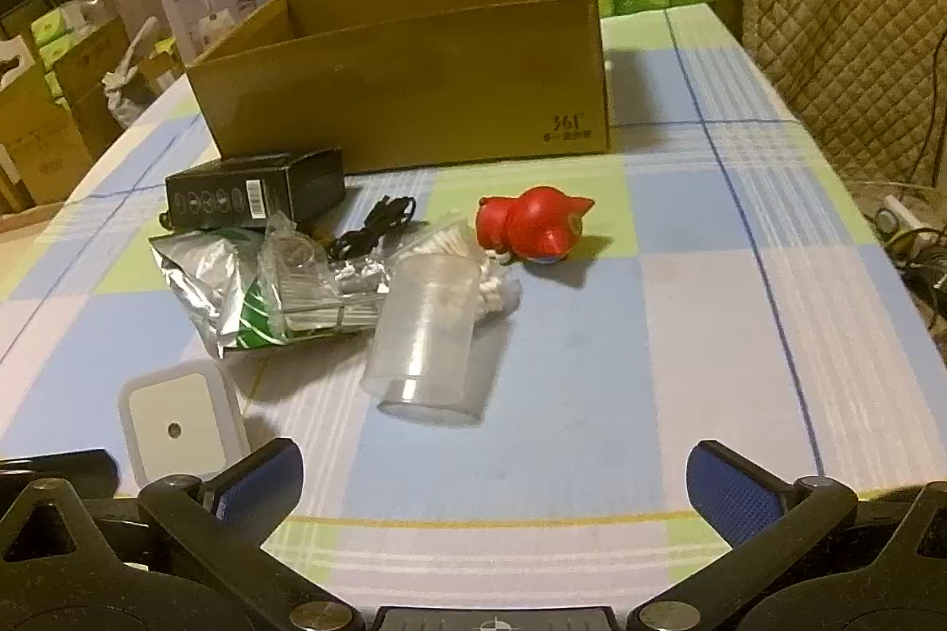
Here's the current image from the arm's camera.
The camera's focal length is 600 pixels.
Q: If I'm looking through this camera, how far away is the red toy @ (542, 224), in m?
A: Around 0.335 metres.
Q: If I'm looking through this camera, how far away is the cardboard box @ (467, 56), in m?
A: Around 0.397 metres.
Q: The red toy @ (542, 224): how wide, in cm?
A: Around 4.3 centimetres.
